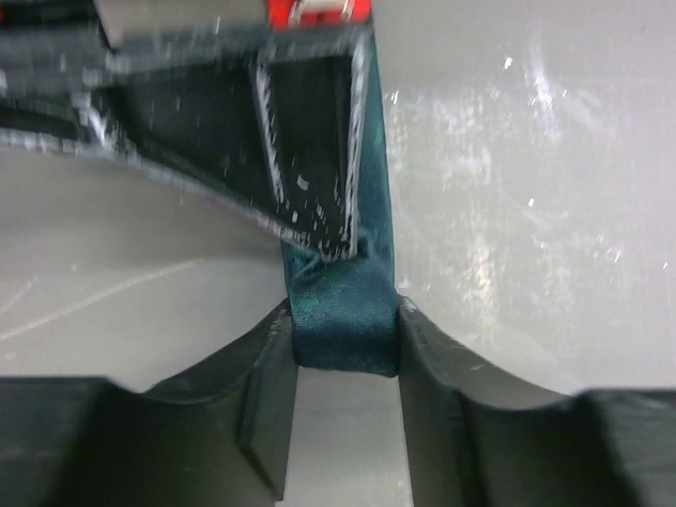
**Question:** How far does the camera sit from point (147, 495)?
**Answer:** It's 1.8 inches away.

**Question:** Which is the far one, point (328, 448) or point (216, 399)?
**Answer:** Point (328, 448) is the more distant one.

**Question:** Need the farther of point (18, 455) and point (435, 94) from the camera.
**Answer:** The more distant is point (435, 94).

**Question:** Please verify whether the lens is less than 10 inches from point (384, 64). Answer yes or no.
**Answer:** yes

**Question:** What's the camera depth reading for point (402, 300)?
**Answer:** It's 5.7 inches away.

